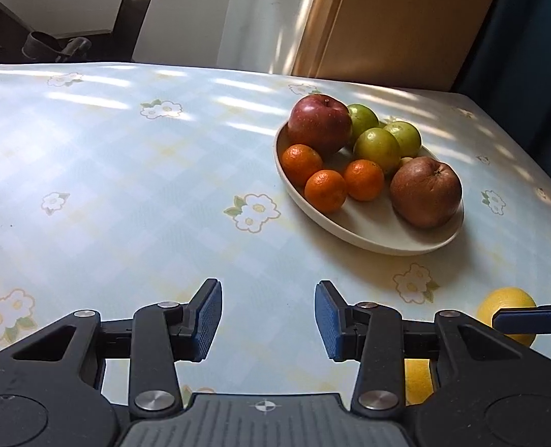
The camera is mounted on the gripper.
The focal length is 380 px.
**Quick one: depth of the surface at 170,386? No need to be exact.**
3 inches.

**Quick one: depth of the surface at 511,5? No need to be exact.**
20 inches.

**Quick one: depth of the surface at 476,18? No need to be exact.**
21 inches.

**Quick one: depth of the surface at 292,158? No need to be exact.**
13 inches.

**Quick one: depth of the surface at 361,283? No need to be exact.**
11 inches.

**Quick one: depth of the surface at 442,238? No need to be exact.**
13 inches.

